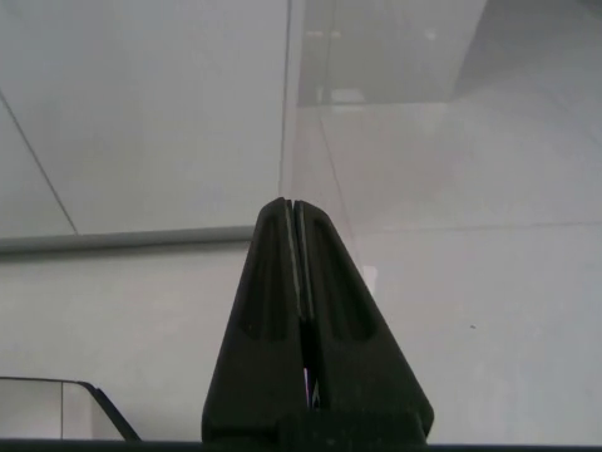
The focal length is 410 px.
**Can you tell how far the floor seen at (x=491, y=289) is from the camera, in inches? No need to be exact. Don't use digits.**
thirty-four inches

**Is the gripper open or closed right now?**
Closed, or very nearly so.

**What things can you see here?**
A black two-fingered gripper, a shiny pale tiled floor, pale flat panels, and part of a whitish object with a dark edge.

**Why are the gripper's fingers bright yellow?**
They aren't yellow; they're black.

